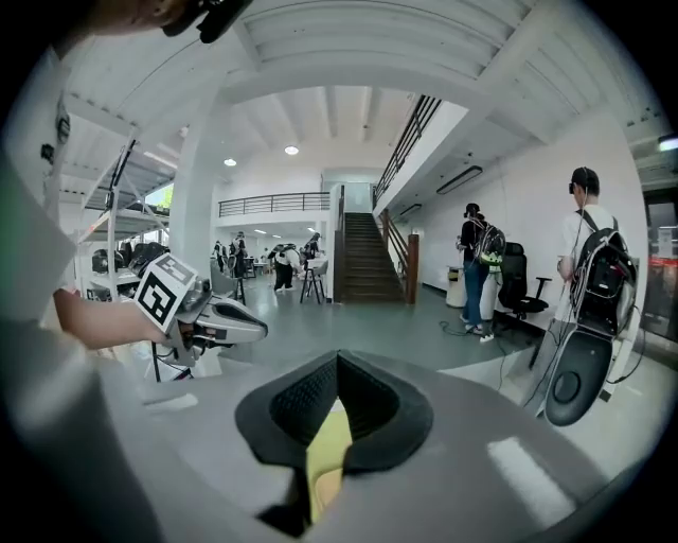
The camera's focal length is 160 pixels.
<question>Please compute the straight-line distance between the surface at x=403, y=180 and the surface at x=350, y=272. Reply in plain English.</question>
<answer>The real-world distance between the surface at x=403, y=180 and the surface at x=350, y=272 is approximately 226 centimetres.</answer>
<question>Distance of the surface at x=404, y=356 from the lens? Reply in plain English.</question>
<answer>The distance between the lens and the surface at x=404, y=356 is 129 centimetres.</answer>
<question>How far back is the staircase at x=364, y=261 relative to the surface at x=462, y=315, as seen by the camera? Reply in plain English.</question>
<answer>From the viewpoint, the staircase at x=364, y=261 is farther than the surface at x=462, y=315 by approximately 193 centimetres.</answer>
